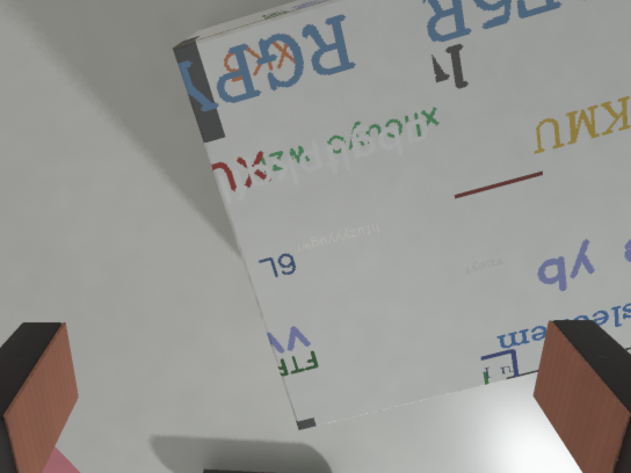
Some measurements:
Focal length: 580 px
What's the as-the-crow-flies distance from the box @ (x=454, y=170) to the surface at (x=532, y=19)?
roughly 0.041 meters

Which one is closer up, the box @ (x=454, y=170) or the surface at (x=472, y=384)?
the box @ (x=454, y=170)

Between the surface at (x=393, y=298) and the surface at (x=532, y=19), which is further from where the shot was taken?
the surface at (x=393, y=298)

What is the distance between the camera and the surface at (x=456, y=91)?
roughly 0.151 meters

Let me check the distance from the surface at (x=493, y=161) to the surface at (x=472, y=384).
roughly 0.073 meters

